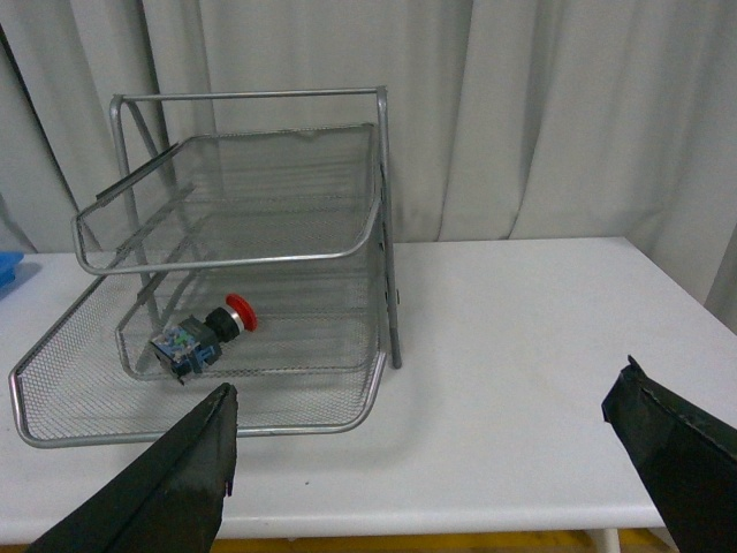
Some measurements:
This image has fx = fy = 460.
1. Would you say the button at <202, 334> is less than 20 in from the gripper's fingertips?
Yes
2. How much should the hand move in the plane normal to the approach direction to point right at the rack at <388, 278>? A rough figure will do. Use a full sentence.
The alignment correction needed for the rack at <388, 278> in the tool frame is 1 cm right and 15 cm down.
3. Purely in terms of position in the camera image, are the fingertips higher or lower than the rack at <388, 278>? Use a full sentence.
The fingertips are lower in the camera image.
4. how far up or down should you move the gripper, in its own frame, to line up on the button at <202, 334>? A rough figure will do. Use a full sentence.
The up/down move of the end effector in its own frame that lines it up with the button at <202, 334> is 15 cm down.
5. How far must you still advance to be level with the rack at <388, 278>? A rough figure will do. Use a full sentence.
Only counting the approach direction, the rack at <388, 278> is forward of the fingertip plane by 31 cm.
